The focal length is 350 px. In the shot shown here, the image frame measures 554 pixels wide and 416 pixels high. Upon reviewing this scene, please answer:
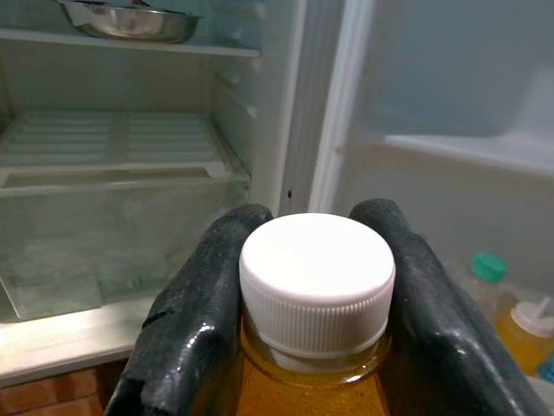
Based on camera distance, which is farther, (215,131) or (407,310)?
(215,131)

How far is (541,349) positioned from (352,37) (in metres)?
0.348

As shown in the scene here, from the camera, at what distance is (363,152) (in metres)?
0.288

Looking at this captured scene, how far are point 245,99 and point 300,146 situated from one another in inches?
6.46

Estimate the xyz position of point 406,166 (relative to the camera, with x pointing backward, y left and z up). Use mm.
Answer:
(-298, -115, 32)

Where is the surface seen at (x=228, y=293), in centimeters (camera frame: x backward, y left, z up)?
(-6.2, 0.8, -1.6)

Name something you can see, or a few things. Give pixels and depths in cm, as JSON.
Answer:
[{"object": "white cap", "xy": [317, 282], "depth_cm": 6.0}]

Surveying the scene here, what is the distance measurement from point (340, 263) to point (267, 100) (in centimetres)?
41.1

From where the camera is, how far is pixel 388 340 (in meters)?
0.066

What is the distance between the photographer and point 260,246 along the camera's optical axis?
6.8 cm

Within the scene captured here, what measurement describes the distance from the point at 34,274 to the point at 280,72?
43.5 cm

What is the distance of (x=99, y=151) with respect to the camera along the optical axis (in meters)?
0.483

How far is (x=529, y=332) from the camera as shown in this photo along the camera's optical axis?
340 mm

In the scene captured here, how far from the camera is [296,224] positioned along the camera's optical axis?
0.246 ft

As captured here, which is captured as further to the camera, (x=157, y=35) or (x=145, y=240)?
(x=145, y=240)

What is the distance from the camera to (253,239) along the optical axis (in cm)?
7.1

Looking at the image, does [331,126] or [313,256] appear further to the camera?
[331,126]

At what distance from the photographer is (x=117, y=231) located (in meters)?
0.499
